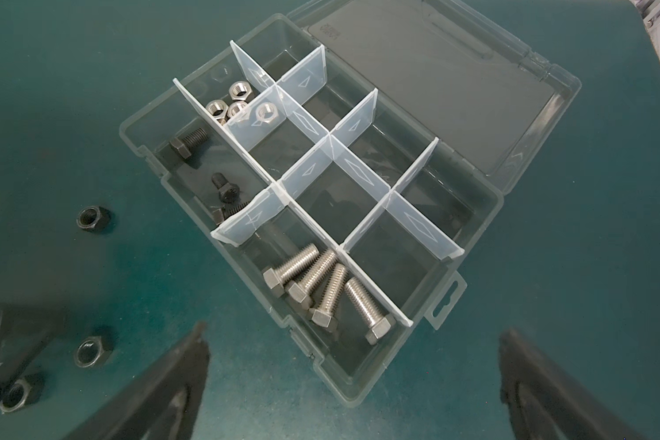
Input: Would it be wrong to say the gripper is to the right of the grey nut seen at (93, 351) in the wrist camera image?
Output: No.
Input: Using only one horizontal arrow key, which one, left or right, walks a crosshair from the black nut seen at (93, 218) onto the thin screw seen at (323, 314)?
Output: Right.
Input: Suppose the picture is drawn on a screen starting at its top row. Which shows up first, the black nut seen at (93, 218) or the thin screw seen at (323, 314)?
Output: The black nut.
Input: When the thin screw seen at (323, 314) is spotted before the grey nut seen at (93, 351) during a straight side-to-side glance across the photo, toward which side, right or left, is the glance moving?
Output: Left.
